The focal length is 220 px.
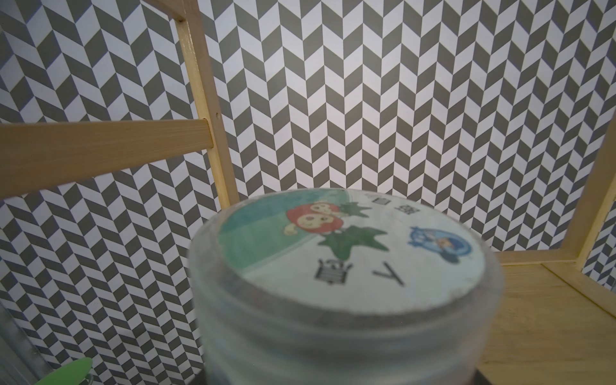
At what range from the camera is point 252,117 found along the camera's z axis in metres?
0.31

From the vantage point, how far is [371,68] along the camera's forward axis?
1.000 ft

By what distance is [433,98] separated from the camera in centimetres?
32.7

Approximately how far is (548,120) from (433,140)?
194 mm

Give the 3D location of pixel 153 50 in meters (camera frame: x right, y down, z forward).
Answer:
(-0.211, -0.179, 0.265)

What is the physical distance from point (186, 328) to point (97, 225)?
23.0 cm

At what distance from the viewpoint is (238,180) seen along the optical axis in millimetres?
340

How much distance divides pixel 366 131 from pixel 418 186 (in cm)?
12.9

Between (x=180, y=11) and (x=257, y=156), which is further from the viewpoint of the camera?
(x=257, y=156)

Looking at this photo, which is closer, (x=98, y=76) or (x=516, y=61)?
(x=98, y=76)

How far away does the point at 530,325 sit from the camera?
6.30 inches

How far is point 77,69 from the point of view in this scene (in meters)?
0.26

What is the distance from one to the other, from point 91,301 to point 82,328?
0.07 metres

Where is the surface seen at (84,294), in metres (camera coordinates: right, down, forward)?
(-0.415, 0.141, 0.370)

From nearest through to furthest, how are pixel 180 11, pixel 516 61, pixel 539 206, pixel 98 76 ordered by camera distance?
1. pixel 180 11
2. pixel 98 76
3. pixel 516 61
4. pixel 539 206

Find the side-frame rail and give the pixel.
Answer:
(106, 147)

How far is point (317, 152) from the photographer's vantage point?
1.111 ft

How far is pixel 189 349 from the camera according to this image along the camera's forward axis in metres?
0.44
